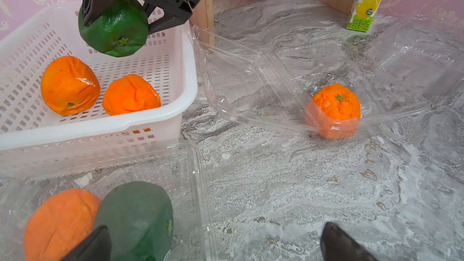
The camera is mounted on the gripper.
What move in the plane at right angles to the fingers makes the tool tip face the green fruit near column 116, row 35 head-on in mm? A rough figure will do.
left by 119 millimetres / up by 50 millimetres
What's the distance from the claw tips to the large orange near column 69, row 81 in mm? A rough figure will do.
302 millimetres
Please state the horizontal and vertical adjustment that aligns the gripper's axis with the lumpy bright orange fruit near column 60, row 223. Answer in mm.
left by 123 millimetres / down by 62 millimetres
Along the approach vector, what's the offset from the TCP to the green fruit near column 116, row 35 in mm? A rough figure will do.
202 millimetres
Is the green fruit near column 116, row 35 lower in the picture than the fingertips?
no
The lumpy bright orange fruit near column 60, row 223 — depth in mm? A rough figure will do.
169 millimetres
